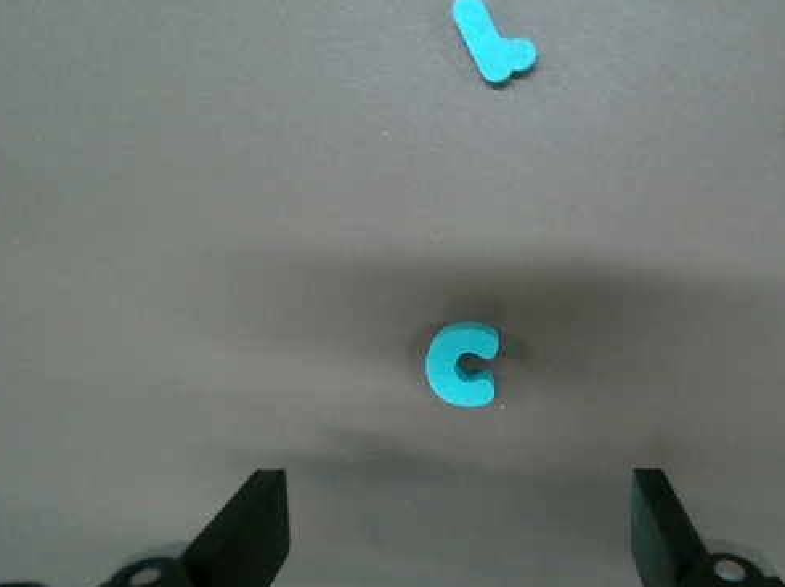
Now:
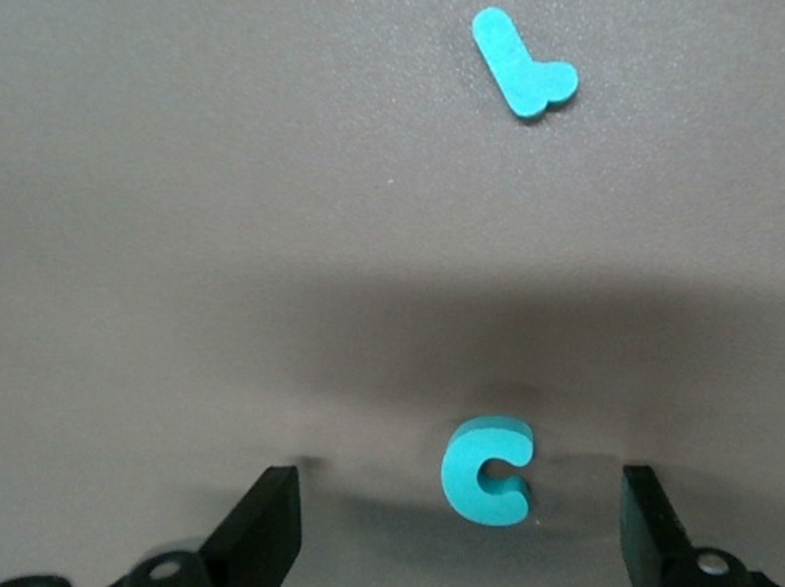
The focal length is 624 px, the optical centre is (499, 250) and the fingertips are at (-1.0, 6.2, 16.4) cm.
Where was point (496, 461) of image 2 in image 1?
[469, 355]
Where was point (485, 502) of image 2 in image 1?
[460, 388]
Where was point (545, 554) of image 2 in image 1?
[509, 437]
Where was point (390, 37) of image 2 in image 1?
[386, 15]
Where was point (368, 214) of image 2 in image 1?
[367, 159]
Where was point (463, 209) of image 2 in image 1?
[444, 155]
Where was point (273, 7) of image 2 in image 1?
out of view
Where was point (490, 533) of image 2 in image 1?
[464, 415]
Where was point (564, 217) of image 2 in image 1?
[524, 163]
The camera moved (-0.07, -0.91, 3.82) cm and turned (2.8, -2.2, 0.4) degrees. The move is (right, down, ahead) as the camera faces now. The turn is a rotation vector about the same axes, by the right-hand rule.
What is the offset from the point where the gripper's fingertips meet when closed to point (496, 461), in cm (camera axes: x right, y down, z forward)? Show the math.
Same point in image 1: (469, 355)
Lens distortion: small
With the camera's turn undone = (469, 355) rotated by (-2.8, 2.2, -0.4) degrees = (494, 387)
Disparity in y = 387 - 461 = -74 px
Pixels from centre = 387 - 250 = 137 px
Depth = (focal length * move down - pixels from centre * move ahead) / disparity = (624 * (-0.91) - 137 * 3.82) / (-74) = (-567.84 - 523.34) / (-74) = -1091.18 / (-74) = 14.7 cm
Right of the camera = (x - centre x) * depth / focal length = (496 - 499) * 14.7 / 624 = -0.1 cm
Down from the camera = (y - centre y) * depth / focal length = (461 - 250) * 14.7 / 624 = 5.0 cm
From the fingertips = (right, down, depth) - fingertips = (-0.1, 5.0, 14.7) - (-1.0, 6.2, 16.4) = (0.9, -1.2, -1.7) cm
Would the fingertips close on that exact spot? maybe
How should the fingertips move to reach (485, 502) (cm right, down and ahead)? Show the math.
Same point in image 1: (460, 388)
Lens distortion: small
With the camera's turn undone = (460, 388) rotated by (-2.8, 2.2, -0.4) degrees = (485, 420)
Disparity in y = 420 - 502 = -82 px
Pixels from centre = 420 - 250 = 170 px
Depth = (focal length * move down - pixels from centre * move ahead) / disparity = (624 * (-0.91) - 170 * 3.82) / (-82) = (-567.84 - 649.4) / (-82) = -1217.24 / (-82) = 14.8 cm
Right of the camera = (x - centre x) * depth / focal length = (485 - 499) * 14.8 / 624 = -0.3 cm
Down from the camera = (y - centre y) * depth / focal length = (502 - 250) * 14.8 / 624 = 6.0 cm
From the fingertips = (right, down, depth) - fingertips = (-0.3, 6.0, 14.8) - (-1.0, 6.2, 16.4) = (0.7, -0.2, -1.6) cm
Would the fingertips close on that exact spot? yes
